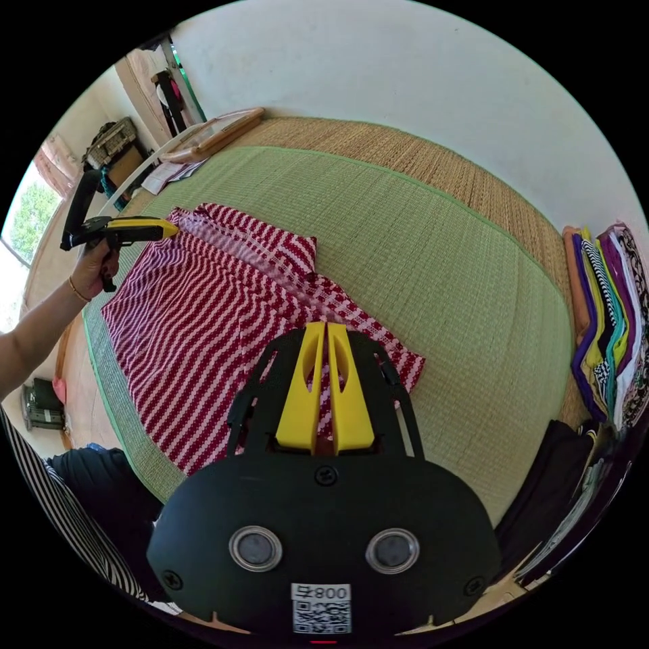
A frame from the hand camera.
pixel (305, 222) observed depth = 0.222 metres
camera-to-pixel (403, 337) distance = 0.179 metres
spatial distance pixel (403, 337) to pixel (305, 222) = 0.185 metres
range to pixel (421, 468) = 0.044 metres
